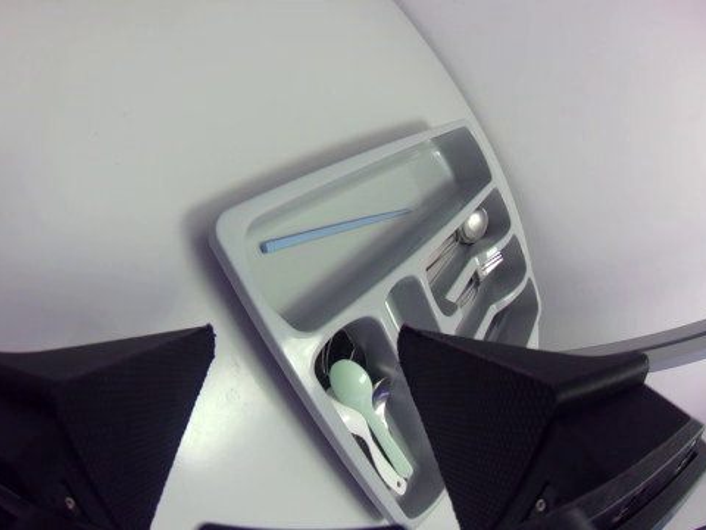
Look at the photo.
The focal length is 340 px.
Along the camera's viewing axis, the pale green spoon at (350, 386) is 203 millimetres out.
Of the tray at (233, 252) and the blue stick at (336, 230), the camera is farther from the blue stick.
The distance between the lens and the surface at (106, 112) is 151 millimetres.
